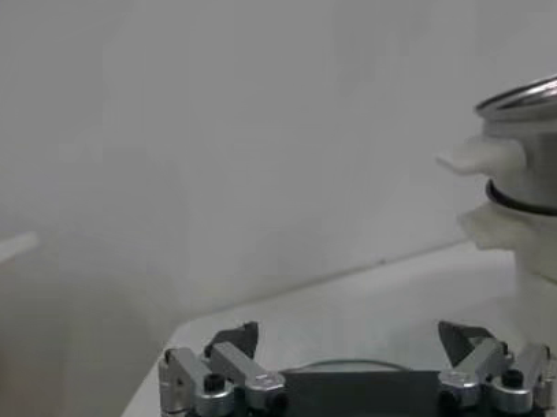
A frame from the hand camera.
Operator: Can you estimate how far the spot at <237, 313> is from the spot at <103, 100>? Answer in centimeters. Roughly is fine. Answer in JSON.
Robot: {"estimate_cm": 36}
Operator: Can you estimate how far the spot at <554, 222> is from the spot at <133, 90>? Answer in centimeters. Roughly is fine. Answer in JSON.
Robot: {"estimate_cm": 57}
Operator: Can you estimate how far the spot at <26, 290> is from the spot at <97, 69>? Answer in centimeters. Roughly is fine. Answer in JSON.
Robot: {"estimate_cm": 36}
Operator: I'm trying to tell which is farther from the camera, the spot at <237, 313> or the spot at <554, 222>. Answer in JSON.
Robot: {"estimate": "spot at <237, 313>"}
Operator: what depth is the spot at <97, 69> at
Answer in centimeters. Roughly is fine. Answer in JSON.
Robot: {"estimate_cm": 66}
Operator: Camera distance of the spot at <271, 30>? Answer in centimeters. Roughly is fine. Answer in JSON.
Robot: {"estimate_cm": 63}
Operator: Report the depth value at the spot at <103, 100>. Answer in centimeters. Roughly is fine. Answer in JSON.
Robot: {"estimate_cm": 67}
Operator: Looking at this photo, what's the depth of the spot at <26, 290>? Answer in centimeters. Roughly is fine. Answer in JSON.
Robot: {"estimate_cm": 74}
